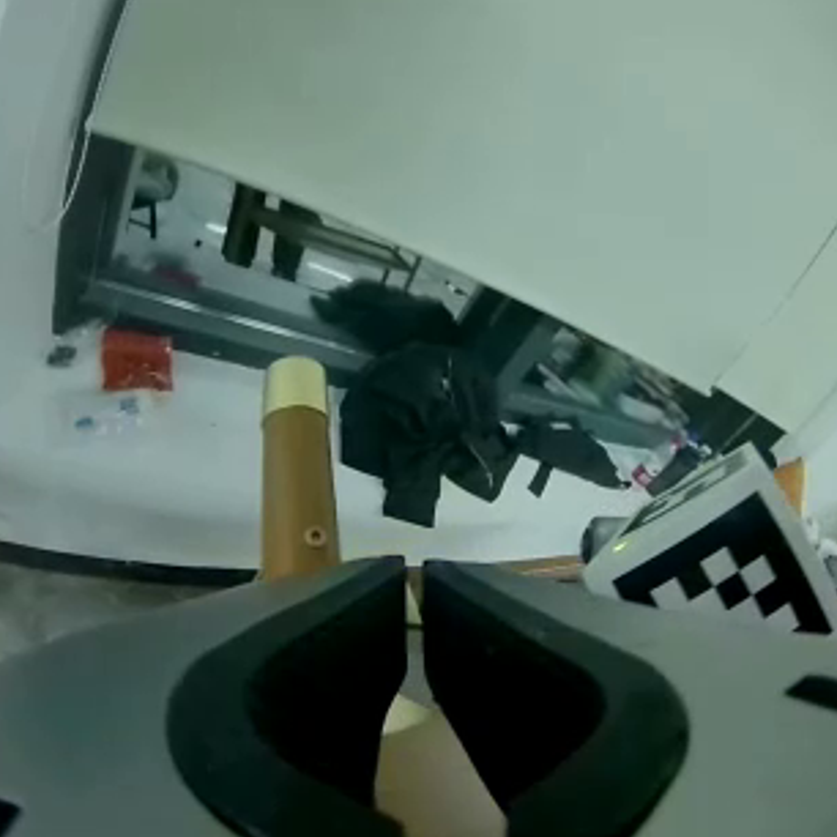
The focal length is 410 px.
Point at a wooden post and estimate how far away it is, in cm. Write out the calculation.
Pixel: (296, 477)
Opposite edges: (261, 469), (332, 469)
Span in pixels = 332 - 261 = 71 px
Physical span ≈ 2.7 cm
Depth = focal length · physical span / span in pixels = 410 · 2.7 / 71 = 15.6 cm
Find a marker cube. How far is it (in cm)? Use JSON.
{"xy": [723, 553], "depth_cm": 9.4}
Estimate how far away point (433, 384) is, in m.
0.806
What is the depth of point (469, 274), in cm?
68.2
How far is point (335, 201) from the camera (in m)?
0.550
